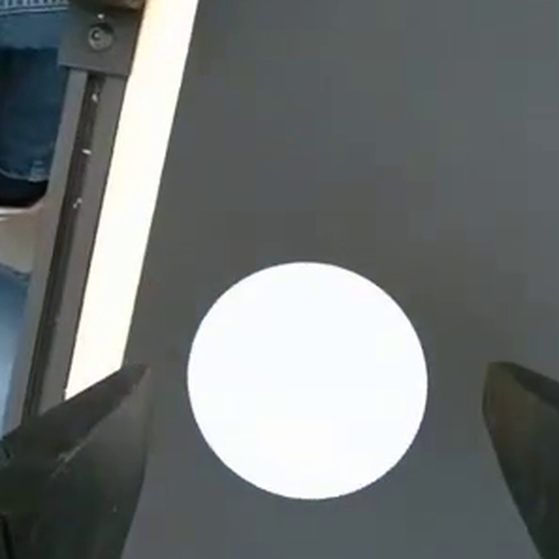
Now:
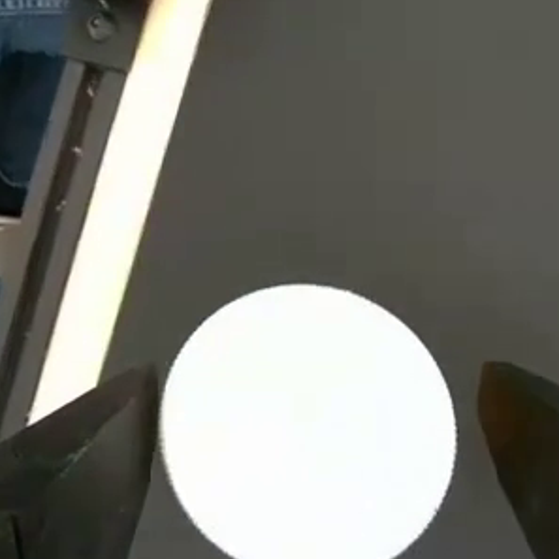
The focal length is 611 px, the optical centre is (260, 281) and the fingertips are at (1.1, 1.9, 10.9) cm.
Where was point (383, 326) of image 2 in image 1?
[373, 299]
